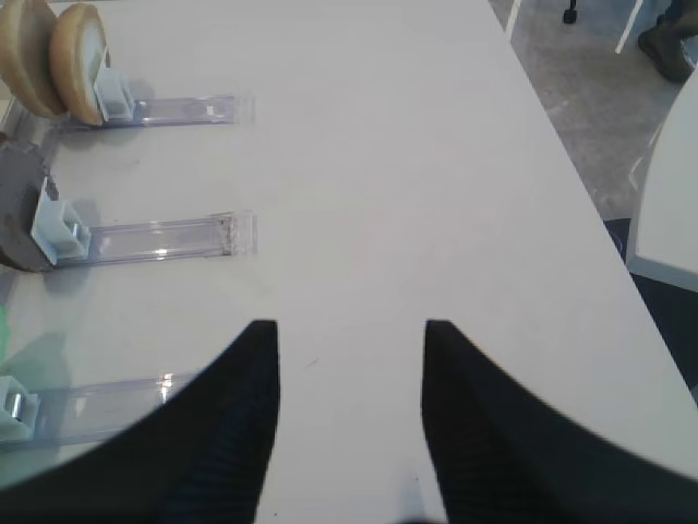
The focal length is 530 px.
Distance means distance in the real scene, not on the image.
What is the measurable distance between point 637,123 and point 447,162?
169.8 cm

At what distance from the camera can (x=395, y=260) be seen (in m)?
0.392

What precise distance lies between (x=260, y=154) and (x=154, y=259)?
12.9 centimetres

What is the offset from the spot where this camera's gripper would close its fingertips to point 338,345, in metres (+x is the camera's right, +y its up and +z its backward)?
(-0.008, -0.041, -0.227)

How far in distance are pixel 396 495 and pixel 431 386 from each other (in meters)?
0.215

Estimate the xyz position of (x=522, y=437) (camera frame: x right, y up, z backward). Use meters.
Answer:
(0.023, -0.026, -0.072)

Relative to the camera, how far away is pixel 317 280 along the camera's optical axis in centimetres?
38.1

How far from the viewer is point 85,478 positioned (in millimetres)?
60

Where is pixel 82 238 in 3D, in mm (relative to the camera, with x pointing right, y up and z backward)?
(-192, 5, -382)

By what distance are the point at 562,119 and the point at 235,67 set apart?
1589mm

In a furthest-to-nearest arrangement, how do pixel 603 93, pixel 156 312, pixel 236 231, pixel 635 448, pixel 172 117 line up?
pixel 603 93 > pixel 172 117 > pixel 236 231 > pixel 156 312 > pixel 635 448

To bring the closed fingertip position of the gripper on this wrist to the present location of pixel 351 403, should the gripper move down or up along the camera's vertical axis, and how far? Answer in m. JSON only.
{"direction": "down", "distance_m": 0.072}

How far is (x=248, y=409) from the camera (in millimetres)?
90

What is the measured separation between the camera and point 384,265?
0.389m

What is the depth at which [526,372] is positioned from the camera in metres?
0.341

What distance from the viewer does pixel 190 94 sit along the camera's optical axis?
0.504 meters

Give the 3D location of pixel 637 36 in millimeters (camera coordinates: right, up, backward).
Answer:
(1158, 847, -2180)

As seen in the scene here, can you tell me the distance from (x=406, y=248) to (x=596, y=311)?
0.138 metres

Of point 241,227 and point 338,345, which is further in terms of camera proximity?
point 241,227

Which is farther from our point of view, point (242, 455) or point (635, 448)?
point (635, 448)

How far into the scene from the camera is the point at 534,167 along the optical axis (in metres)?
0.454

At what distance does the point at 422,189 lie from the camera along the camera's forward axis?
0.435 metres

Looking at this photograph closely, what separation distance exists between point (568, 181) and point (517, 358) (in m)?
0.175

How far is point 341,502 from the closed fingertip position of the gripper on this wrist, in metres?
0.206

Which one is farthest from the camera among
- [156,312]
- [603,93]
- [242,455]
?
[603,93]

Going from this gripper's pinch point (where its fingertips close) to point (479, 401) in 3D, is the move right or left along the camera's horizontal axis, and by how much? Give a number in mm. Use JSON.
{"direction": "right", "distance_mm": 20}
